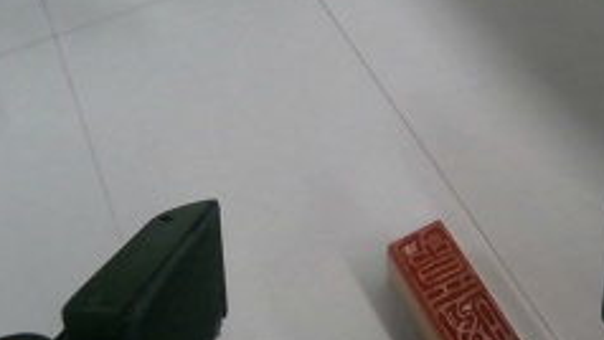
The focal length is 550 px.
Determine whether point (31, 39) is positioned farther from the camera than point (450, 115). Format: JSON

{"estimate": true}

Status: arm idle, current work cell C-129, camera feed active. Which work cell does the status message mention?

The status message gives the work cell as C-129.

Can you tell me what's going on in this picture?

A dark gripper finger hovers over a pale surface marked with thin lines, near a small block with a red carved face.

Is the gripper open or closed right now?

It looks open

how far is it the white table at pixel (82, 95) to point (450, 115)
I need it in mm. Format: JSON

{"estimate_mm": 123}

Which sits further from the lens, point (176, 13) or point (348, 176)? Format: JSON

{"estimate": "point (176, 13)"}

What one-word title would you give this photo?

Seal

